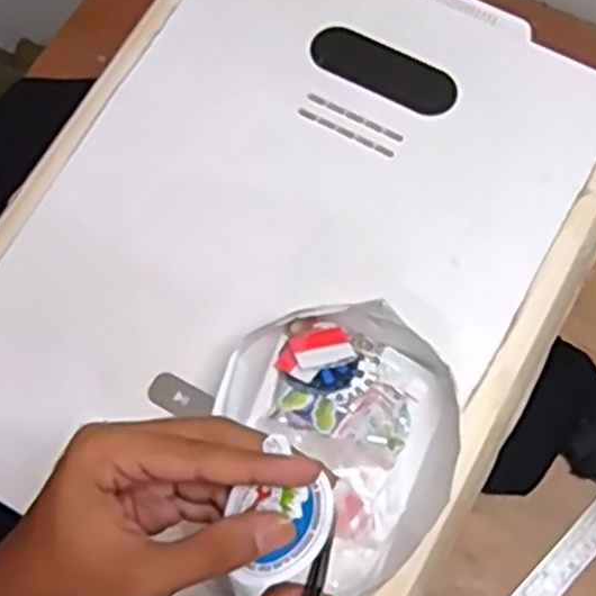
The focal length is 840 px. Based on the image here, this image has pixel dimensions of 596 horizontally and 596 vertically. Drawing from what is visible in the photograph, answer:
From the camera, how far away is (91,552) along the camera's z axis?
0.332 meters

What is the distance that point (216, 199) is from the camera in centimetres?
65.1

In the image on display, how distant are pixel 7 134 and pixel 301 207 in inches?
14.06

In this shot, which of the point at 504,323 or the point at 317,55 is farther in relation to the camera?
the point at 317,55

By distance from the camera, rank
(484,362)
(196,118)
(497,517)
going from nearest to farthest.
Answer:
(484,362) → (196,118) → (497,517)

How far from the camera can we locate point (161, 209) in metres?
0.647

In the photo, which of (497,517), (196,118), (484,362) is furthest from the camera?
(497,517)

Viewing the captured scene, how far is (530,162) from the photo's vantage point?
25.18 inches

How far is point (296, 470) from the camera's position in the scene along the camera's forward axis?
34.1 cm

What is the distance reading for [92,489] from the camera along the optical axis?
0.337 meters

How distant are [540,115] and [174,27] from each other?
0.301 m

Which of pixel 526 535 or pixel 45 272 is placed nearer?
pixel 45 272

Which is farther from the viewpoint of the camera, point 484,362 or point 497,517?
point 497,517

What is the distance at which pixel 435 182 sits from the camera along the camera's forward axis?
641 mm

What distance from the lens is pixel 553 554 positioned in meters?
0.711

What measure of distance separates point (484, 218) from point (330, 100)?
15.4 cm

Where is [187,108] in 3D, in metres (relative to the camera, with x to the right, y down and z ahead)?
(-0.087, -0.149, 0.660)

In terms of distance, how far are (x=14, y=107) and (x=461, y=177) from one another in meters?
0.465

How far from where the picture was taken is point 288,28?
0.682 m

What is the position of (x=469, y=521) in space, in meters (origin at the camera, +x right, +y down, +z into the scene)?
(0.148, 0.193, 0.726)

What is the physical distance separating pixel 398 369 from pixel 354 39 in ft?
0.914

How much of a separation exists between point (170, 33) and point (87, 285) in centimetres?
22.0

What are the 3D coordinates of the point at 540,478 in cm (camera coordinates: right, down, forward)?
(21.0, 15.6, 73.1)
